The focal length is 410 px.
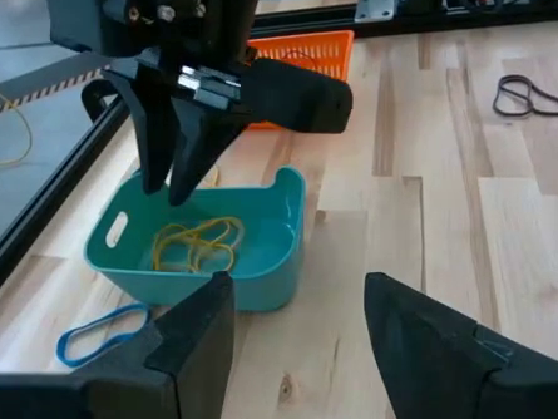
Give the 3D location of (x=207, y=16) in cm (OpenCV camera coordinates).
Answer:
(-3.6, -9.5, 20.2)

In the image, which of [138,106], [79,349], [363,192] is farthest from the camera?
[363,192]

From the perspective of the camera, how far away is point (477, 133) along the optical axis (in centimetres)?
38.6

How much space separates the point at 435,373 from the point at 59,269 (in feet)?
1.199

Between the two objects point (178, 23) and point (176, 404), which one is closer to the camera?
point (176, 404)

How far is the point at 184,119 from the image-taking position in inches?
8.80

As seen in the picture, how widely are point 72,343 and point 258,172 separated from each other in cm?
22.0

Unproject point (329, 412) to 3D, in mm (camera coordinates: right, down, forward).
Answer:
(30, 120, 238)

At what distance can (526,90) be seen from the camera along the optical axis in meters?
0.417

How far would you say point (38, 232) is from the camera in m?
0.393

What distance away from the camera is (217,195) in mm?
340

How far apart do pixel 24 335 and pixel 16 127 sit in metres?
2.602

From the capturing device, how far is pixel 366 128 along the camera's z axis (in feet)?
1.377

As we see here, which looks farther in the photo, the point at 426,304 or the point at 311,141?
the point at 311,141

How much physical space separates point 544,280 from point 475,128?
17.0cm

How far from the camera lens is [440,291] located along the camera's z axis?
0.920 ft

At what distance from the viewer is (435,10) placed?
0.530 metres

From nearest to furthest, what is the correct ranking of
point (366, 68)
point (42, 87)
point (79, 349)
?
point (79, 349)
point (366, 68)
point (42, 87)

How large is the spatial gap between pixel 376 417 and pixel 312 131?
0.546ft

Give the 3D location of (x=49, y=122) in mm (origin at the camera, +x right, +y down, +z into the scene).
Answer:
(-1385, -526, 2399)

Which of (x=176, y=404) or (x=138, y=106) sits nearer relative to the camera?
(x=176, y=404)

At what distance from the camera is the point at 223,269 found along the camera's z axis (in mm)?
322

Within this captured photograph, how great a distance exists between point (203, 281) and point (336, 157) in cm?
20.0
